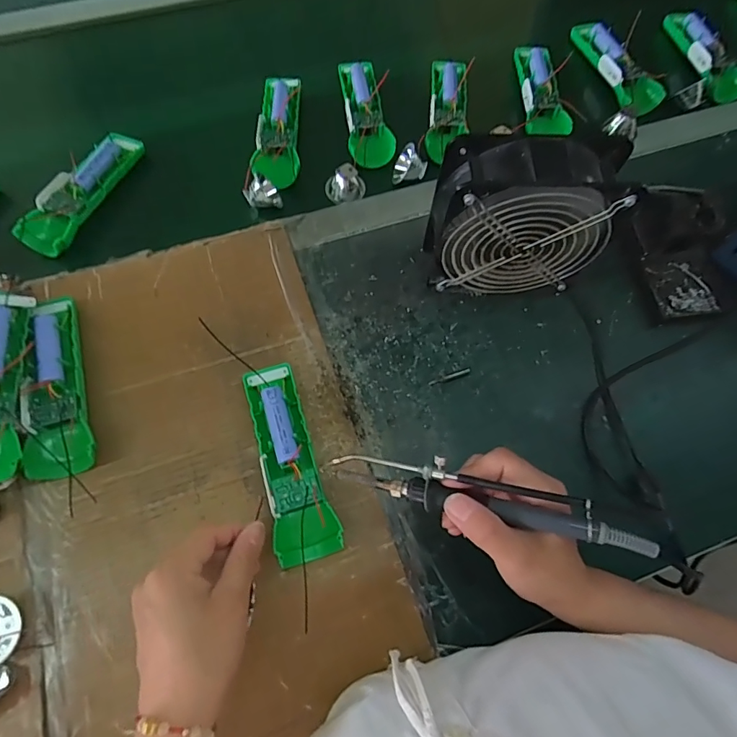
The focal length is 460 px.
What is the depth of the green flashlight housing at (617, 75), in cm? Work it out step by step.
Edges: (574, 26), (653, 110)
Actual span: about 12.8 cm
Apparent span = sqrt((653 - 574)^2 + (110 - 26)^2) = 115 px
Distance = focal length * actual span / apparent span = 460 * 12.8 / 115 = 51.2 cm
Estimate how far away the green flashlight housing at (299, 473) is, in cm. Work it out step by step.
Edges: (251, 371), (312, 561)
Actual span: about 16.2 cm
Apparent span = sqrt((312 - 251)^2 + (561 - 371)^2) = 200 px
Distance = focal length * actual span / apparent span = 460 * 16.2 / 200 = 37.3 cm
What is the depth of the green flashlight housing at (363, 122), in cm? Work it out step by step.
Edges: (362, 61), (377, 169)
Actual span: about 12.0 cm
Apparent span = sqrt((377 - 362)^2 + (169 - 61)^2) = 109 px
Distance = focal length * actual span / apparent span = 460 * 12.0 / 109 = 50.6 cm
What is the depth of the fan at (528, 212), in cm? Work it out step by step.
Edges: (431, 201), (633, 203)
Actual span: about 17.7 cm
Apparent span = sqrt((633 - 431)^2 + (203 - 201)^2) = 202 px
Distance = focal length * actual span / apparent span = 460 * 17.7 / 202 = 40.3 cm
